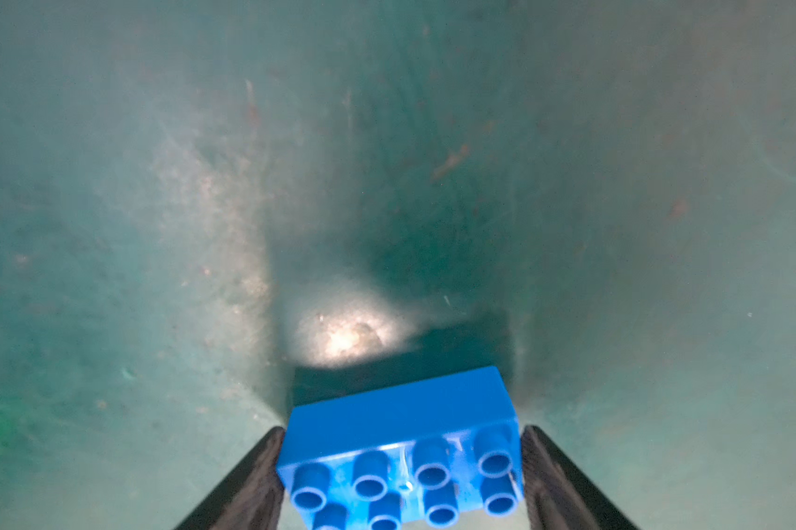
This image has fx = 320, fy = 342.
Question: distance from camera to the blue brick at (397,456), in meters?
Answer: 0.077

